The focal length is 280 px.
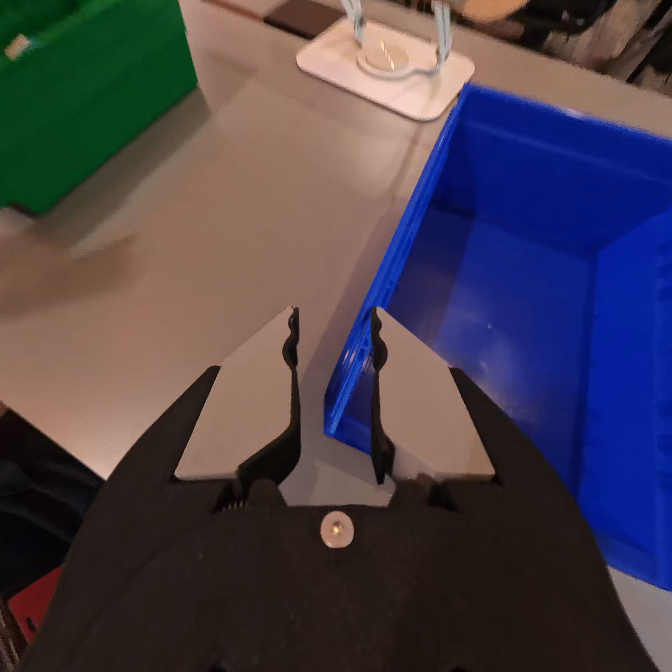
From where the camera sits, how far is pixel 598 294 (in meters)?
0.28

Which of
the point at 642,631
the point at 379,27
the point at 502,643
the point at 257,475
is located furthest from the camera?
the point at 379,27

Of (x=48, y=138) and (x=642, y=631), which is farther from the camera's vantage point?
(x=48, y=138)

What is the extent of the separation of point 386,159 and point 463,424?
359mm

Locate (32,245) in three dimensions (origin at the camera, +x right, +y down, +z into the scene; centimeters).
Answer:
(-30.0, -8.9, 27.8)

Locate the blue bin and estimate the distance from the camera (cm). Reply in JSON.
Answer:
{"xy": [509, 182], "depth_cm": 27.7}

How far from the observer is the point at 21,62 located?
0.23 metres

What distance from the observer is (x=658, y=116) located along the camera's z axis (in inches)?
15.43

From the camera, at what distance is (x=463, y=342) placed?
0.26m

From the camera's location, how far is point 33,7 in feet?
1.13

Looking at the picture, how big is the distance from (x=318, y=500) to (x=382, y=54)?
22.13 inches

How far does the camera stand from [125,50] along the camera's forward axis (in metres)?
0.28

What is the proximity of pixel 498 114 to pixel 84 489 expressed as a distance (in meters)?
0.55

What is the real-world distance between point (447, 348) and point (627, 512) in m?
0.15

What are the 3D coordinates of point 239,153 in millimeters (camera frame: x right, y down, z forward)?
(-115, -217, 336)

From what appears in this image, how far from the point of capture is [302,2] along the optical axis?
0.47 meters

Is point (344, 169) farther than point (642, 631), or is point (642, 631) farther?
point (344, 169)

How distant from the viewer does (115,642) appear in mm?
38
